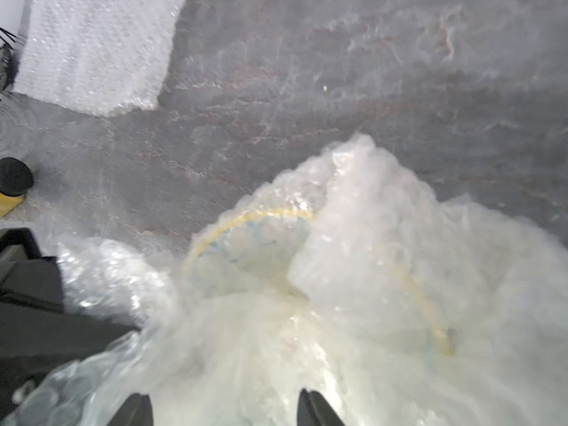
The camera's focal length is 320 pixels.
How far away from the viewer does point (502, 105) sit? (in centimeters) 15.7 centimeters
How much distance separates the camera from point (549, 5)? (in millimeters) 155 millimeters
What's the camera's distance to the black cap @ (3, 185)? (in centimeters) 31.7 centimeters
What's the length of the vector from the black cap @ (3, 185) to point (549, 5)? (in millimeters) 465 millimeters
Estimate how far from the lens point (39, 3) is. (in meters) 0.360 meters
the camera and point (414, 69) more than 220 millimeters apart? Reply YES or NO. NO
